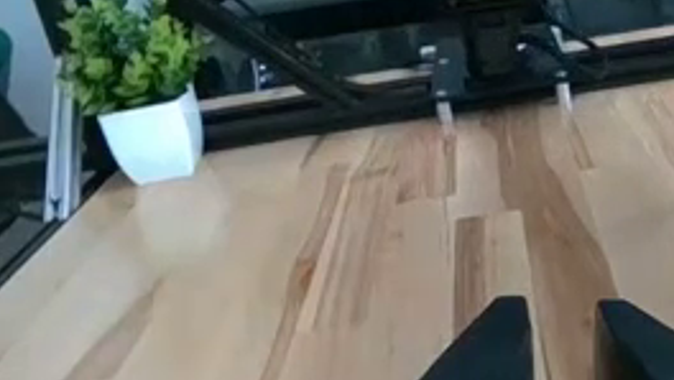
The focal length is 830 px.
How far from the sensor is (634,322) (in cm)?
9.1

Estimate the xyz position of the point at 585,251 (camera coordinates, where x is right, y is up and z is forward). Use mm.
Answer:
(147, -36, 473)

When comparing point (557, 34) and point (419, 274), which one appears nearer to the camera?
point (419, 274)

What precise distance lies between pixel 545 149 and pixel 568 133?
32 mm

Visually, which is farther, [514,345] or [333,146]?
[333,146]

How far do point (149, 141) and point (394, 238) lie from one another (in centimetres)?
28.3

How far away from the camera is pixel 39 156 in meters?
0.863

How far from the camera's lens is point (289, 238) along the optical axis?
58.8 cm

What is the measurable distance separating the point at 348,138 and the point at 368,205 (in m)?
0.150

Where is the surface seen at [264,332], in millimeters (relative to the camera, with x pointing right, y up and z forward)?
(-38, -80, 481)

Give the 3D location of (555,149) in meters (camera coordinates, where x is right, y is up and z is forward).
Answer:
(0.170, 0.032, 0.626)

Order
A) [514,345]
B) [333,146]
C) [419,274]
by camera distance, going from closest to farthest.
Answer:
[514,345] → [419,274] → [333,146]

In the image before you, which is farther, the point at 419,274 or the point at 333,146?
the point at 333,146

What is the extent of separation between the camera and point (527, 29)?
76.1cm

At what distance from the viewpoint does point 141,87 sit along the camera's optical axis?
72.6cm

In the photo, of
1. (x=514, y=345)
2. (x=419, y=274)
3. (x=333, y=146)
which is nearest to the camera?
(x=514, y=345)

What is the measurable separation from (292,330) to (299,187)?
21.4cm

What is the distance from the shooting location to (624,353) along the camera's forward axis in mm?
83

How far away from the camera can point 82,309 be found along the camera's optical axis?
0.568 metres

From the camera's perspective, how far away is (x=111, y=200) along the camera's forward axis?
29.23 inches

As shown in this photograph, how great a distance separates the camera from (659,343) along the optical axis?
3.32 inches

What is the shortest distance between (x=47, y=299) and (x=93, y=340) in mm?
86

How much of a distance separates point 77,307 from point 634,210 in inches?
14.33
